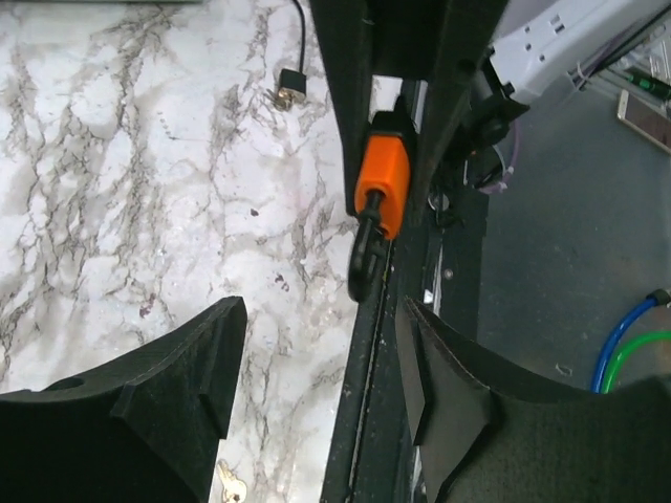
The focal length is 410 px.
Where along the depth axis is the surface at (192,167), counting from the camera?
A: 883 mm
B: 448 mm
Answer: B
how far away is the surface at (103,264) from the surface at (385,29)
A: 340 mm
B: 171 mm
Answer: A
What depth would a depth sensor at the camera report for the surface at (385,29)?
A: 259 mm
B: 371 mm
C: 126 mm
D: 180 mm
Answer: D
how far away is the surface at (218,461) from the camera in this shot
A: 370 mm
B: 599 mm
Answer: A
